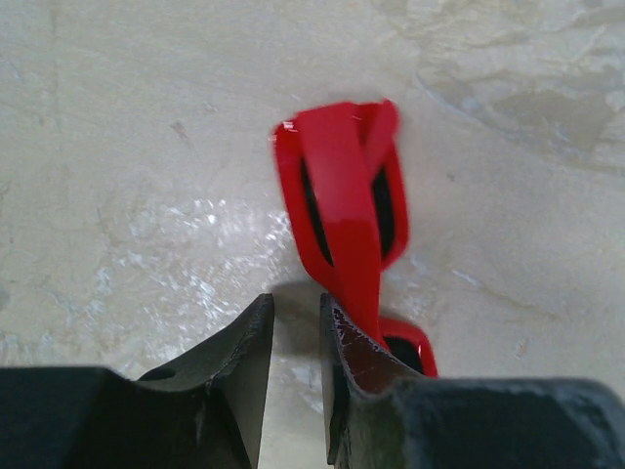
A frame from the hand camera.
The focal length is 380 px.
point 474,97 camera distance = 13.9 cm
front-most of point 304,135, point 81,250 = point 304,135
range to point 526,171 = 14.1 cm
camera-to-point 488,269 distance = 14.6 cm
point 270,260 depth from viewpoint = 15.2 cm
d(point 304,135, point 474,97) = 6.5 cm
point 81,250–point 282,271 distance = 8.6 cm
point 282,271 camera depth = 15.3 cm
